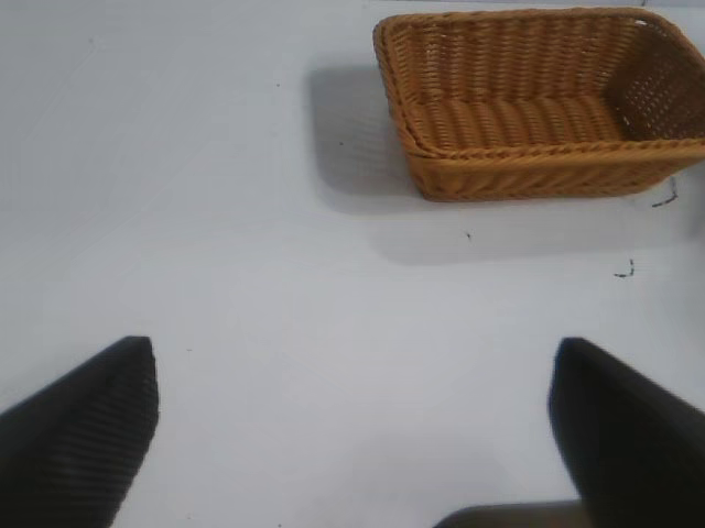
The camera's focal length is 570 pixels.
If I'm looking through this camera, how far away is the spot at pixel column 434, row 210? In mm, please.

430

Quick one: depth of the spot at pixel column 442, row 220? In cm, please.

42.5

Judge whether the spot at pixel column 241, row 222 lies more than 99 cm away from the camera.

No

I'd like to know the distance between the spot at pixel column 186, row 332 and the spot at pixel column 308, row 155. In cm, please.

17.6

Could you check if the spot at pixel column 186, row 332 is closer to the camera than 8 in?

No

